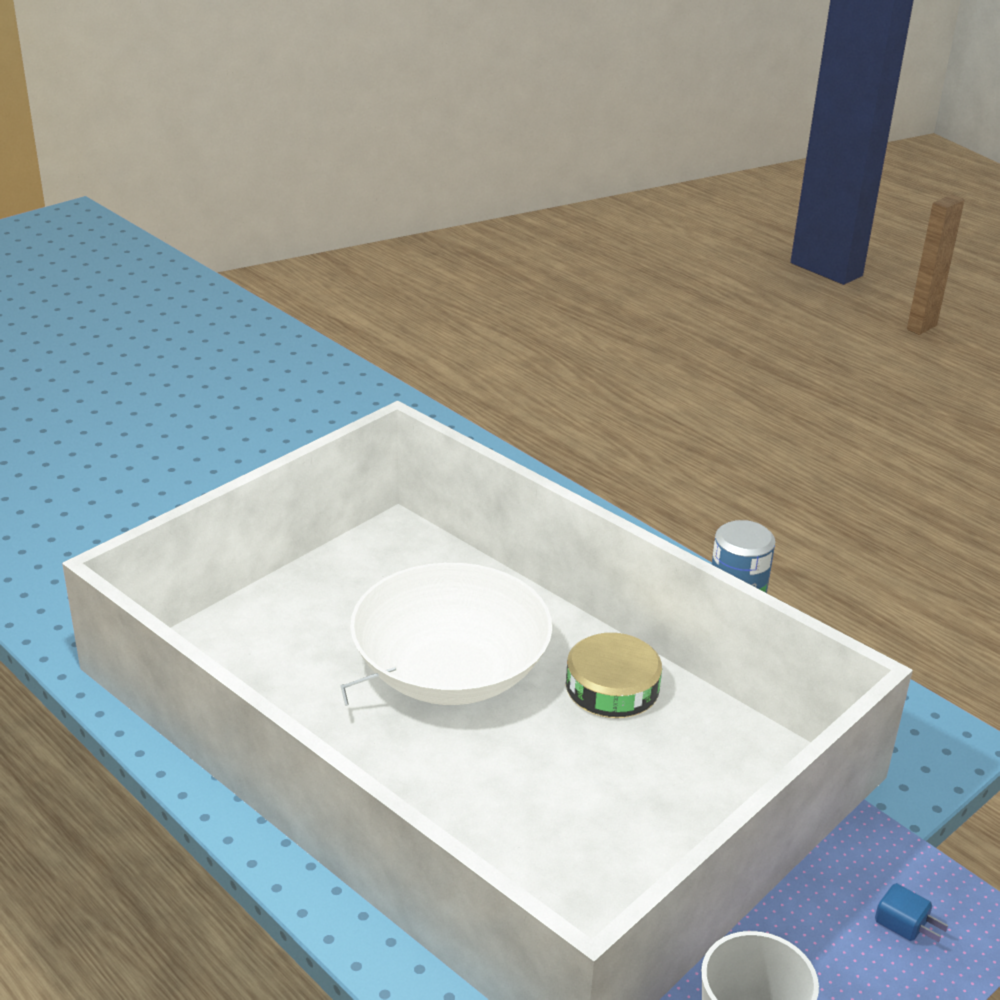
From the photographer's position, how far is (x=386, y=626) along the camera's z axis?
53.37 inches

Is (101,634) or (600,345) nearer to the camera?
(101,634)

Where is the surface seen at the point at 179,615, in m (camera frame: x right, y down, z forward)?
(-0.303, 0.109, 1.384)

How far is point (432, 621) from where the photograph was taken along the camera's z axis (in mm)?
1381

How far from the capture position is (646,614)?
136.0 cm

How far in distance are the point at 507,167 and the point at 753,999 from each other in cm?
290.8

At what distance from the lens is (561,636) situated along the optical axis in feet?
4.555

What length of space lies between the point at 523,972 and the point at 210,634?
51.1 cm

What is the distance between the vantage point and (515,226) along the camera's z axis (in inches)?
145.13

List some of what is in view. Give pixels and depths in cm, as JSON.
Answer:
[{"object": "bowl", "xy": [451, 631], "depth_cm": 138.0}, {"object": "plug", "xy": [907, 914], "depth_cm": 109.7}]

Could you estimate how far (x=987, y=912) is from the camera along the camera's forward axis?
1.130m

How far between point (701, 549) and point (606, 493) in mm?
230

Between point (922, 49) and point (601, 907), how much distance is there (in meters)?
3.600

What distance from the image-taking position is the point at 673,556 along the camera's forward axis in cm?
130.4

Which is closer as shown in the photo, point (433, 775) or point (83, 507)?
point (433, 775)

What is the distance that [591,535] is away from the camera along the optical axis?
136.9 cm

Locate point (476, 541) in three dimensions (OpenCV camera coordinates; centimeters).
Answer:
(-2.4, 4.2, 149.6)

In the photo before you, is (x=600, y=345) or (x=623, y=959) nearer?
(x=623, y=959)
